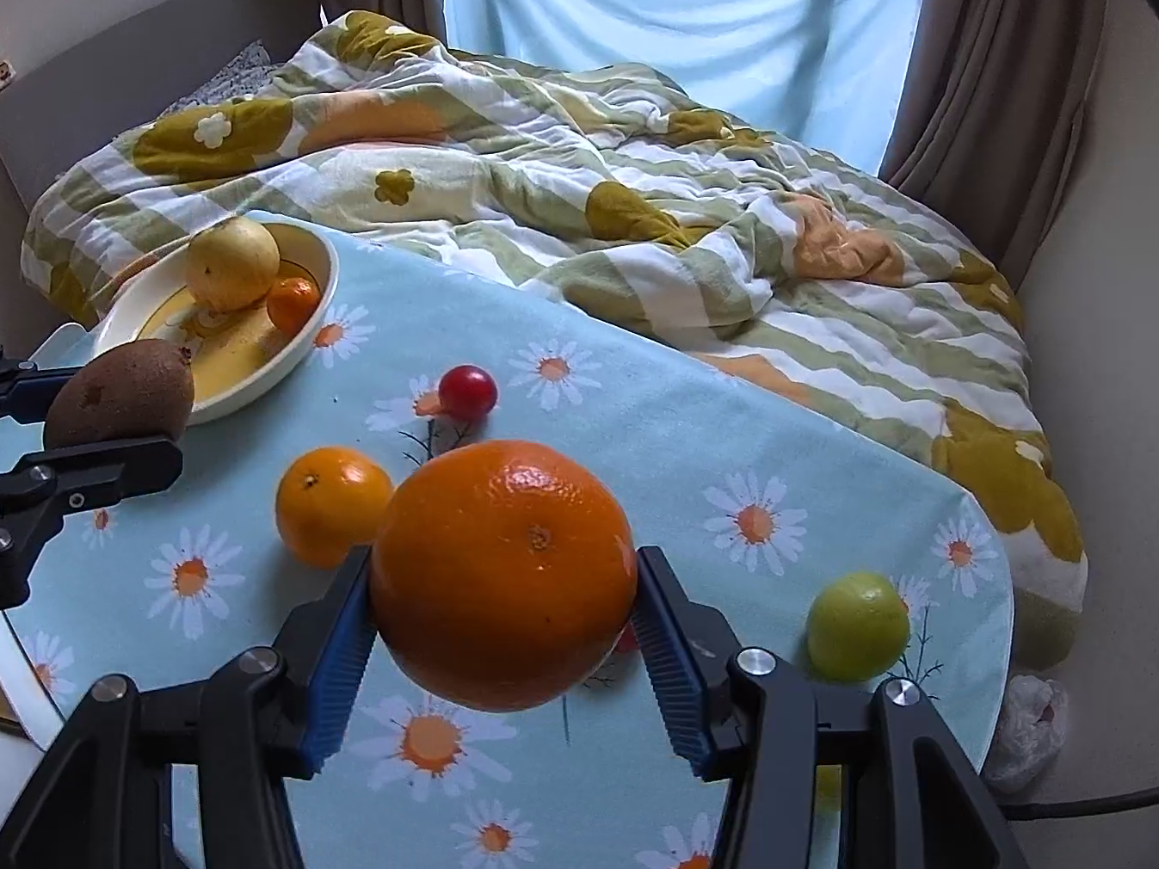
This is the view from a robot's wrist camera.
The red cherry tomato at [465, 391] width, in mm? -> 31 mm
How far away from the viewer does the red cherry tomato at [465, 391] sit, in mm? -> 281 mm
